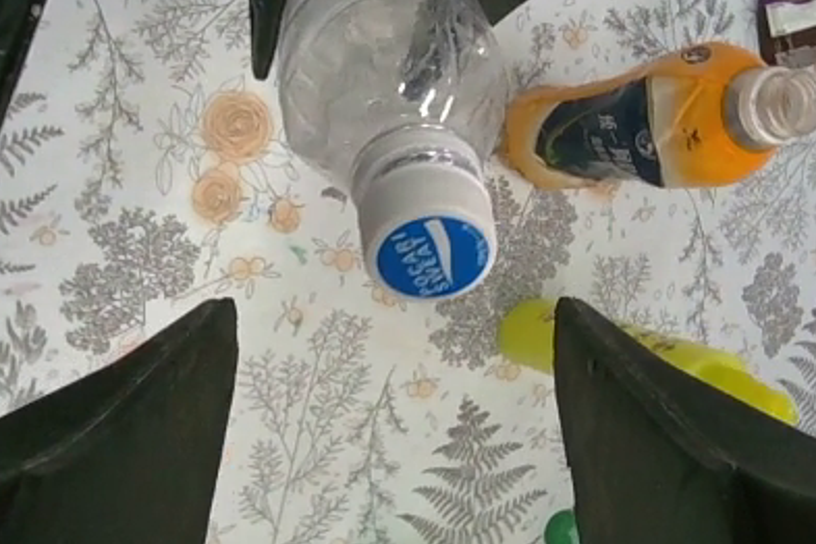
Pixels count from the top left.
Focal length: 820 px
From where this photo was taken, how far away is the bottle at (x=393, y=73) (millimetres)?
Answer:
201 mm.
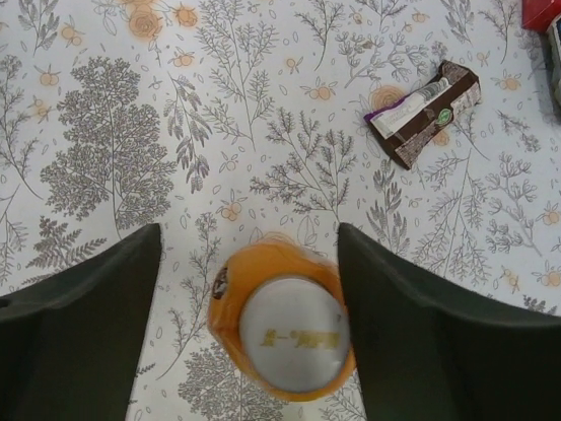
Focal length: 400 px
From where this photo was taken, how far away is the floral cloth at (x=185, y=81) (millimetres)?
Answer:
357 mm.
